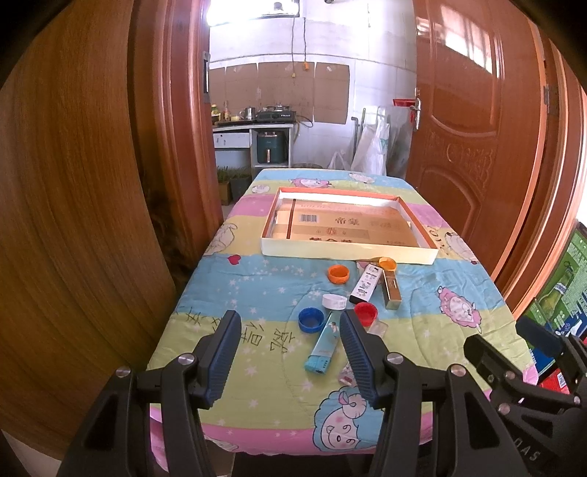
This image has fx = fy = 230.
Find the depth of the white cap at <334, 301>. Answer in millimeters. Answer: About 262 millimeters.
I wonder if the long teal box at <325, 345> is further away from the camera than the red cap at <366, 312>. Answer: No.
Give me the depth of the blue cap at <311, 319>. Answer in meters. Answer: About 0.258 meters.
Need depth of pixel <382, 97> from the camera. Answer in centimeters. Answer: About 171.8 centimeters.
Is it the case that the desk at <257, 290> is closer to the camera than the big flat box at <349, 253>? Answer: Yes.
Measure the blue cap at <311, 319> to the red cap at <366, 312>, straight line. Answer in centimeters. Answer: About 7.1 centimeters.
